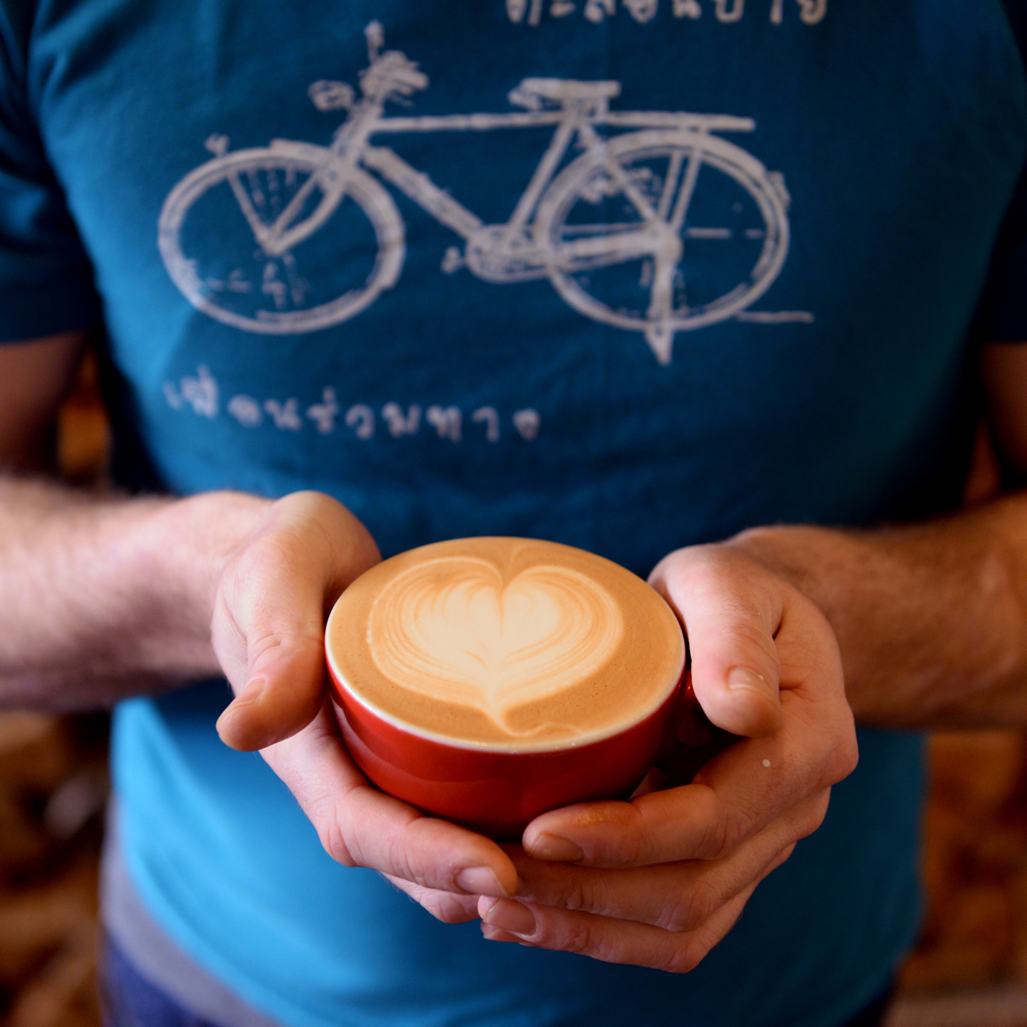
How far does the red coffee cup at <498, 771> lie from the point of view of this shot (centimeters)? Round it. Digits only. 39
